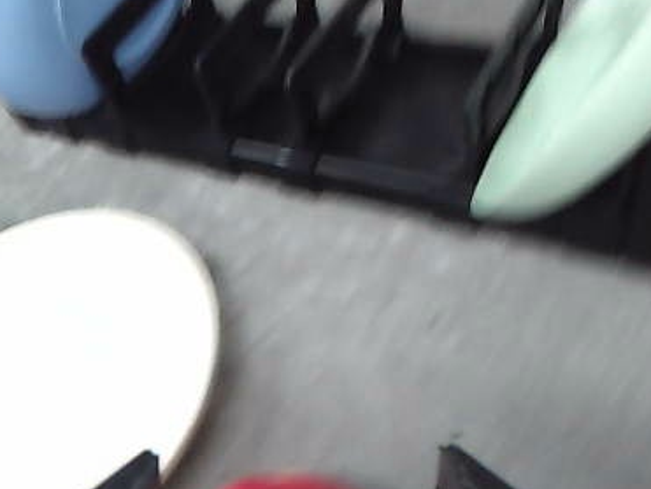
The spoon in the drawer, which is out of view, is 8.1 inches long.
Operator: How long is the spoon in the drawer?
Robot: The spoon in the drawer is 8.1 inches long.
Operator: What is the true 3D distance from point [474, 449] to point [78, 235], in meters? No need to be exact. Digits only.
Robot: 0.24
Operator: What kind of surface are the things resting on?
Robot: A plain grey surface
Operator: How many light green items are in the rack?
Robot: One
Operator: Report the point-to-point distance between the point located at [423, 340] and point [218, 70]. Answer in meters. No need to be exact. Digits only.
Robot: 0.16
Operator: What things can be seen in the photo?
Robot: Black rack, blue, green and white dishes, red object
